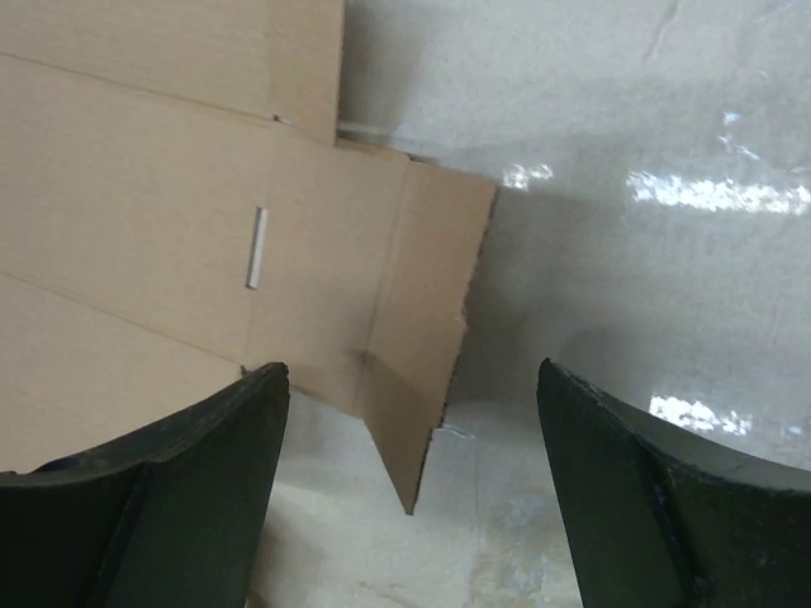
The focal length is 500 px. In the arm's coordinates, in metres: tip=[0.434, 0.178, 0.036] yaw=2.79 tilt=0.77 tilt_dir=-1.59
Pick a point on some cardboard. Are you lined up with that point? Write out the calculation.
Cardboard: at (136, 186)
Spot straight below the gripper: (410, 371)
Gap right in the picture ~ -0.114 m
Gap up in the picture ~ 0.058 m
Picture right, in the arm's axes = (cos(yaw), sin(yaw)) = (cos(2.79), sin(2.79)) = (-0.939, 0.344)
Picture up, in the arm's axes = (-sin(yaw), cos(yaw)) = (-0.344, -0.939)
Move = gap right * picture right + gap up * picture up = -0.114 * (-0.939, 0.344) + 0.058 * (-0.344, -0.939) = (0.087, -0.094) m
Goal = tip + move = (0.434, 0.178) + (0.087, -0.094) = (0.521, 0.084) m
Distance to move = sqrt(0.087**2 + (-0.094)**2) = 0.128 m
Lined up (within 0.02 m)? 0.128 >= 0.02, so no
